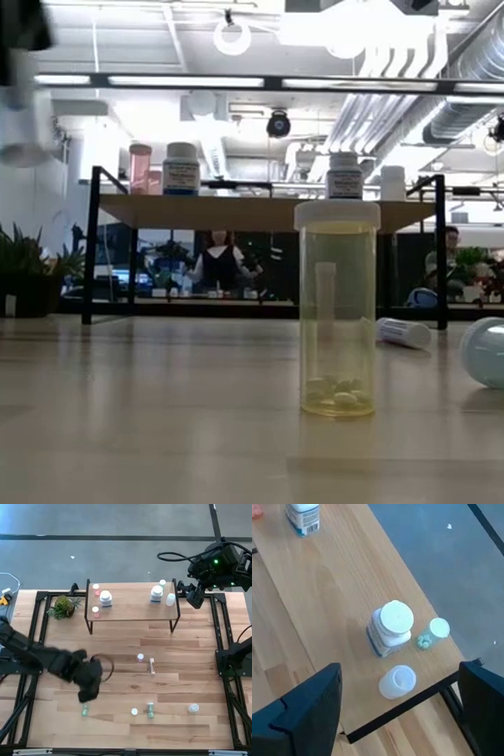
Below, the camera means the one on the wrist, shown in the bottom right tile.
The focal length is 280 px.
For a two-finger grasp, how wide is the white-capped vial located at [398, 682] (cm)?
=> 3.1 cm
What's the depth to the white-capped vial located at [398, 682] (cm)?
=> 30.7 cm
